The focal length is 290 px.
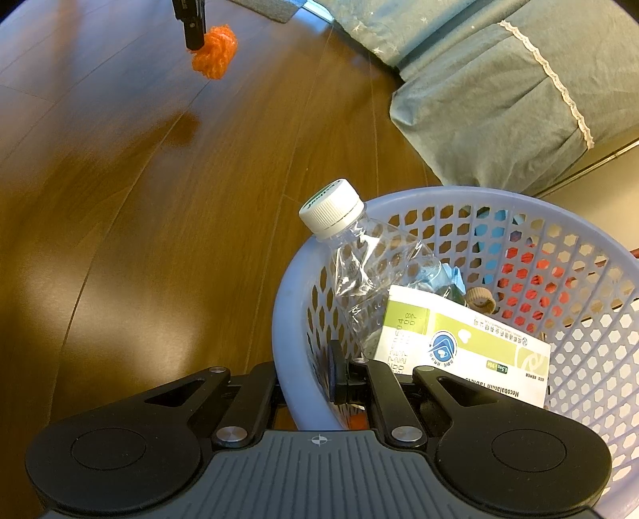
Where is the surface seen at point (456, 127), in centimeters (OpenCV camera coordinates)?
(29.0, -33.3, 50.6)

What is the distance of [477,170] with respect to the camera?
0.52 m

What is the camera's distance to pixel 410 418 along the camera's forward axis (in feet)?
0.21

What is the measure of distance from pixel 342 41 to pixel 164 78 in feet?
1.95

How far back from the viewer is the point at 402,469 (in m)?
0.05

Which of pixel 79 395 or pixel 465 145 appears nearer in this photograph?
pixel 79 395

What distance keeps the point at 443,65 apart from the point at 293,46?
317mm

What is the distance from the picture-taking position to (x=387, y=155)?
465mm

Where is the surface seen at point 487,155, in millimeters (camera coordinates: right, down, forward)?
(347, -268, 492)

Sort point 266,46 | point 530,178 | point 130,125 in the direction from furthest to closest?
point 530,178 → point 266,46 → point 130,125

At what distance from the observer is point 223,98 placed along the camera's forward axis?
297mm

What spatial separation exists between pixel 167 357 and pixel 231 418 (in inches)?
5.97

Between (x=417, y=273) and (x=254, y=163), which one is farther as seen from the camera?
(x=254, y=163)

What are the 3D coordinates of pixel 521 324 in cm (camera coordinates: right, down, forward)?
(16.4, 2.8, 19.8)

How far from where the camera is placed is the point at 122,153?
0.21m

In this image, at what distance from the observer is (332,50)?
21.04 inches

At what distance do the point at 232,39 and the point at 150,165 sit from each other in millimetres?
148

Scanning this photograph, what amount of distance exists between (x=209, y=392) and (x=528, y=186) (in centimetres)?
71.5

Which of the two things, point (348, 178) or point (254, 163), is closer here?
point (254, 163)

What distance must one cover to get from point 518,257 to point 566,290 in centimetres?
4.7

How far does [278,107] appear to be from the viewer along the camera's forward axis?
0.34 meters

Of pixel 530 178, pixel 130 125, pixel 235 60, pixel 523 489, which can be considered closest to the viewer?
pixel 523 489

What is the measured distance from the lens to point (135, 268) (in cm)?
19.4
